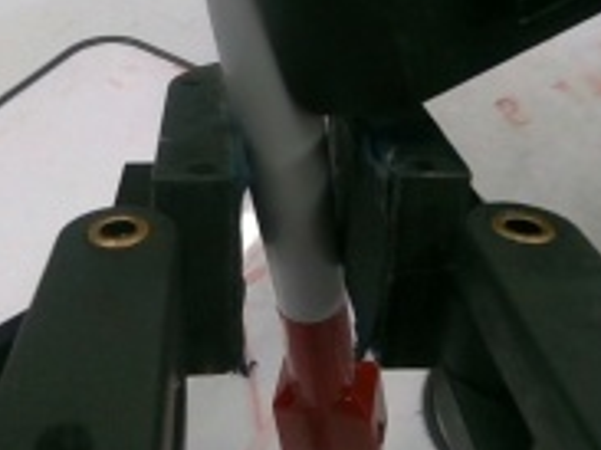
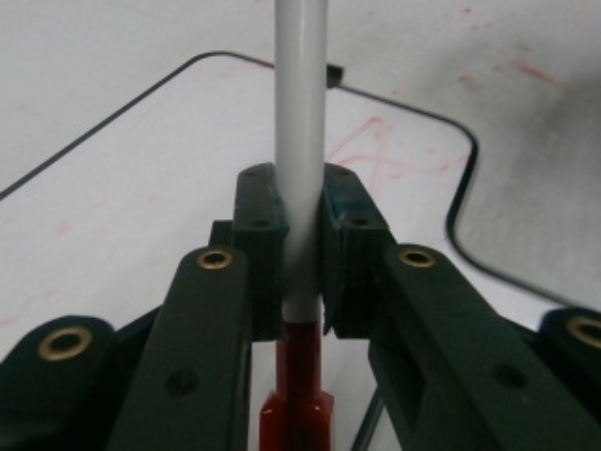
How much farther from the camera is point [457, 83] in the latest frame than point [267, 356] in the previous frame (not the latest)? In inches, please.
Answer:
2.4 inches
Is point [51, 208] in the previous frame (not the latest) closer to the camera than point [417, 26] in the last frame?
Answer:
Yes
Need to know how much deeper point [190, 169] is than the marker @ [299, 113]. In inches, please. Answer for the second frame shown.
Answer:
3.8 inches
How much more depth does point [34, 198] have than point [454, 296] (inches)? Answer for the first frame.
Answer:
5.2 inches
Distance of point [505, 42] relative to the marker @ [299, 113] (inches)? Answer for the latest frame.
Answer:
10.4 inches
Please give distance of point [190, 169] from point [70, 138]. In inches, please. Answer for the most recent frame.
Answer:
2.6 inches
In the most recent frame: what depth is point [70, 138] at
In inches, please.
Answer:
7.3 inches
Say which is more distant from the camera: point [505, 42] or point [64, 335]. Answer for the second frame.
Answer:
Point [505, 42]
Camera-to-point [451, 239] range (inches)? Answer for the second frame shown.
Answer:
6.1 inches
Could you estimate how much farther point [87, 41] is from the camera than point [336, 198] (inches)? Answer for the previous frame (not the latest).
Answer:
6.5 inches
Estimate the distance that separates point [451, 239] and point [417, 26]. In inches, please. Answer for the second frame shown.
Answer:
7.6 inches
